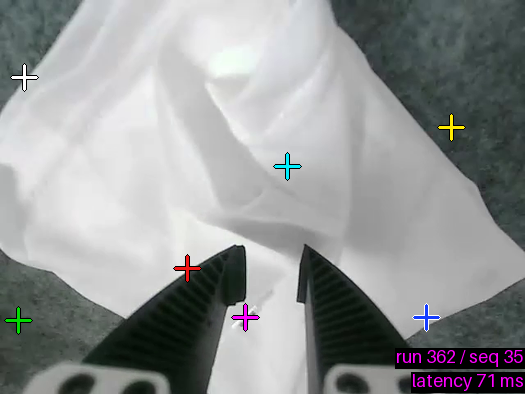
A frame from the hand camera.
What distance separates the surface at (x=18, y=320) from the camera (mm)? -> Roughly 189 mm.
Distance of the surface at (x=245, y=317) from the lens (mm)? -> The camera is 184 mm from the surface at (x=245, y=317).
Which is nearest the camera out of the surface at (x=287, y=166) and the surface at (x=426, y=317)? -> It looks like the surface at (x=287, y=166) is nearer.
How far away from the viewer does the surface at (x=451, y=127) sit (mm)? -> That's 140 mm.
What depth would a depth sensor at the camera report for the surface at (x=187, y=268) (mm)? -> Approximately 170 mm.
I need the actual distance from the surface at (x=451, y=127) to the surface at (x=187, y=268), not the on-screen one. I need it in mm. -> Around 126 mm.
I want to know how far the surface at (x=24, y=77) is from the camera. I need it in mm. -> About 133 mm from the camera.
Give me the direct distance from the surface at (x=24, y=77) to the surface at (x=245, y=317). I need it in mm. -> roughly 138 mm
